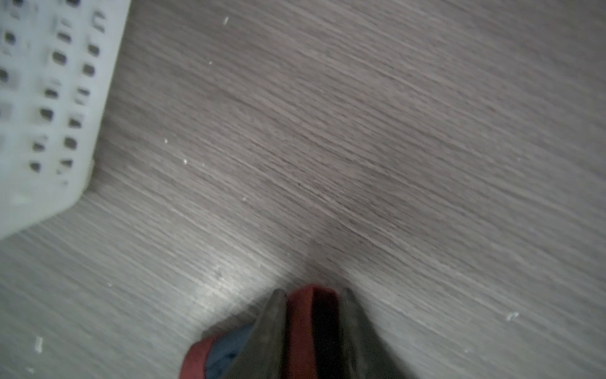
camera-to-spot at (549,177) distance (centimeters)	9.9
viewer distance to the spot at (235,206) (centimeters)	11.1
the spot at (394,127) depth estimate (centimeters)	10.3
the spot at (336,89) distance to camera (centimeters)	10.4
